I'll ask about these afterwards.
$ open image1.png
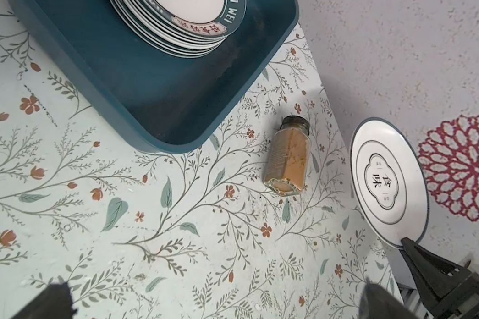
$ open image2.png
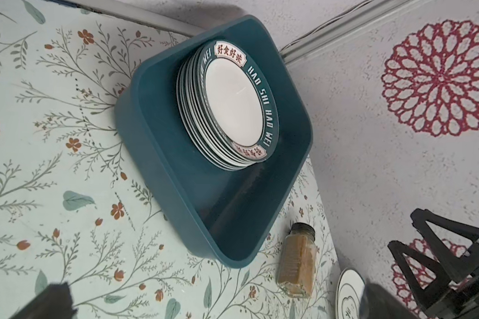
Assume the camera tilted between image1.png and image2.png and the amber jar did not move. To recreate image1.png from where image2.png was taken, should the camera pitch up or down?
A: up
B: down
B: down
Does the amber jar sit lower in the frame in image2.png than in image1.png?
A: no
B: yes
B: yes
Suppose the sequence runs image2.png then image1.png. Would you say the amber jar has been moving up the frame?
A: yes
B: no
A: yes
